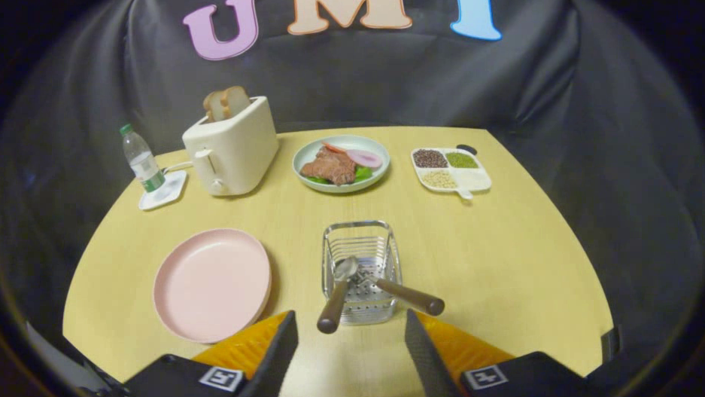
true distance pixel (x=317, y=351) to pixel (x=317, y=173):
355 millimeters
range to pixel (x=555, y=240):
352 millimeters
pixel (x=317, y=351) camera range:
240 millimeters
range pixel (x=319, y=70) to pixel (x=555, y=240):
764 millimeters
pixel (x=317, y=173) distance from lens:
475 millimeters
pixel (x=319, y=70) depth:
625 millimeters
